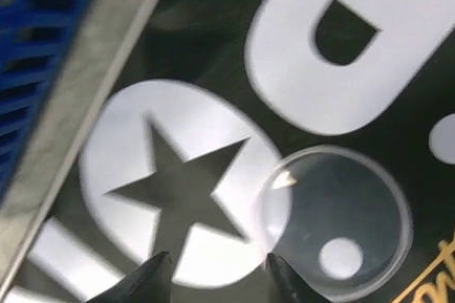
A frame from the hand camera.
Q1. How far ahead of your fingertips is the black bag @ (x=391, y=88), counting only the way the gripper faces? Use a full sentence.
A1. Moving straight along its axis, the tool tip reaches the level of the black bag @ (x=391, y=88) after 2.3 inches.

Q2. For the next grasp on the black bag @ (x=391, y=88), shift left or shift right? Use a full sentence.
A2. The lateral correction needed for the black bag @ (x=391, y=88) is to the right.

